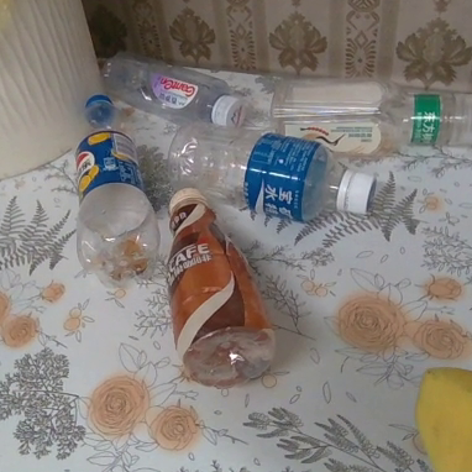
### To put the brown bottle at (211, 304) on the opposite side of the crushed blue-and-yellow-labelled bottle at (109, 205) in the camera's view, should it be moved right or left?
left

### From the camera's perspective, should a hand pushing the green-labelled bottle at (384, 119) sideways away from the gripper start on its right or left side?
left

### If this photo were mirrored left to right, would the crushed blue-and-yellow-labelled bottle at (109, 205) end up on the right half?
yes

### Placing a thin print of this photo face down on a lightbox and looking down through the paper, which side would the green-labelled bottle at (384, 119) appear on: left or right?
left

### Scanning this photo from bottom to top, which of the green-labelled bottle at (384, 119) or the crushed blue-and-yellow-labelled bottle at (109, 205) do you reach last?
the green-labelled bottle

